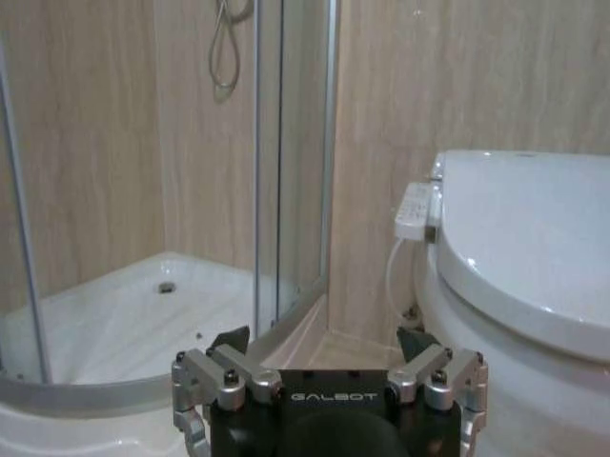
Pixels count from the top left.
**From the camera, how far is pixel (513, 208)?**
Somewhere near 0.588 m.

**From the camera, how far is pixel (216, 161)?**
Somewhere near 1.359 m.

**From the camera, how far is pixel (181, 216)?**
Somewhere near 1.476 m.

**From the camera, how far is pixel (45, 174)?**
Somewhere near 1.045 m.

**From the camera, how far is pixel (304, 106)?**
Somewhere near 1.049 m.

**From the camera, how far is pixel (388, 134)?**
Somewhere near 1.098 m.

